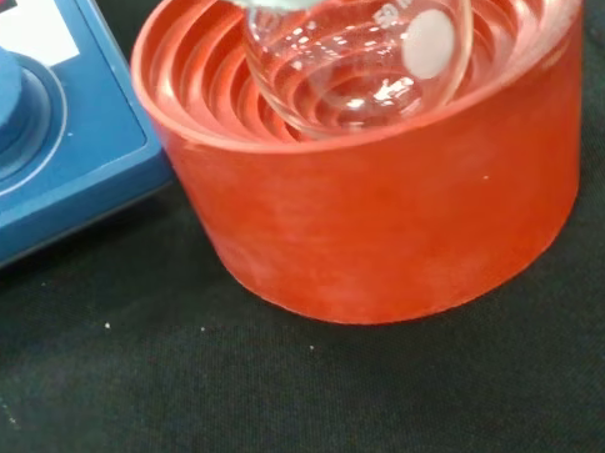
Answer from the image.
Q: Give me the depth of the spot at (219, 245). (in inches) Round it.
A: 7 in
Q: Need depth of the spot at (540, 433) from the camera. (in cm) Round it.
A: 14 cm
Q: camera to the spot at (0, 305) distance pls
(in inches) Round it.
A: 8 in
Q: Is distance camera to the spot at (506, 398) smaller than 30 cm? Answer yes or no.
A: yes
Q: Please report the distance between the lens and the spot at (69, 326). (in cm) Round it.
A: 18 cm
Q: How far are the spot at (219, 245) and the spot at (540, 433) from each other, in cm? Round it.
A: 8 cm
